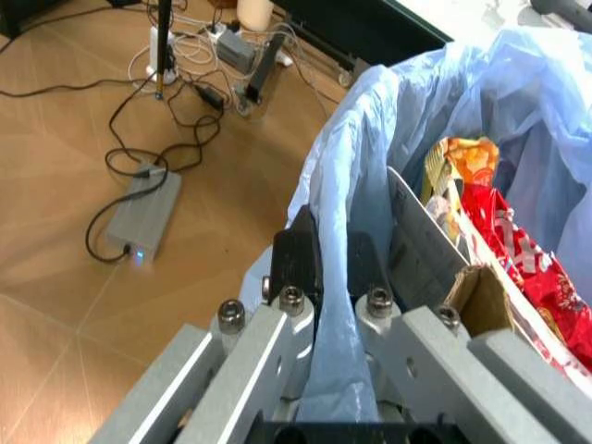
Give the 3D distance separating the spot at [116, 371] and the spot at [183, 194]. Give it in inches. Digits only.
18.5
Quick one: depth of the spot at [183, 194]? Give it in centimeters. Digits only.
102.7
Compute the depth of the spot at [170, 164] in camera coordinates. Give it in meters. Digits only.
1.070
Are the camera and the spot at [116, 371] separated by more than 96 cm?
No
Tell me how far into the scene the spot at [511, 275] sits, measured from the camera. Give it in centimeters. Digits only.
13.5
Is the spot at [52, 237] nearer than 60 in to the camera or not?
Yes
